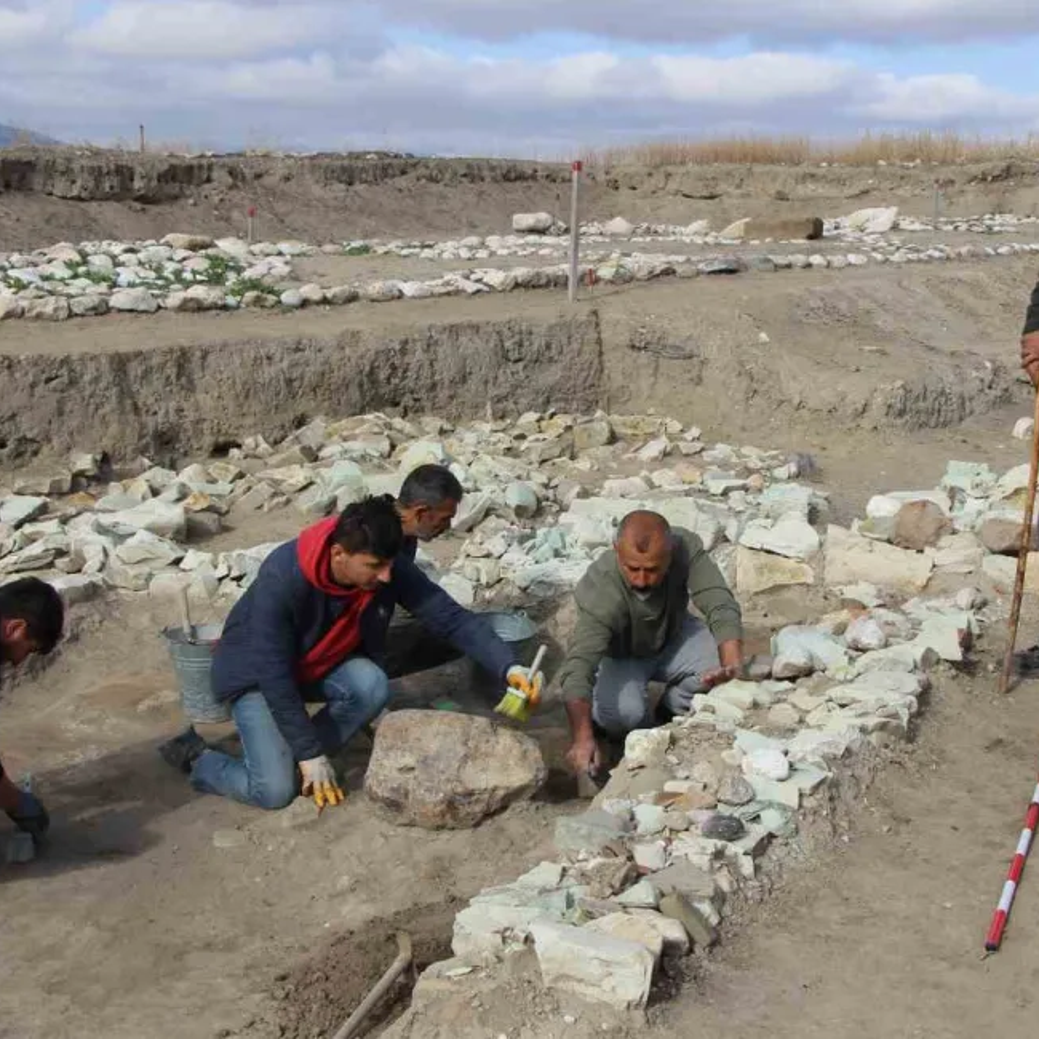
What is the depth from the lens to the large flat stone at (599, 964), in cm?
317.6
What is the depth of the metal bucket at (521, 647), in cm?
582.0
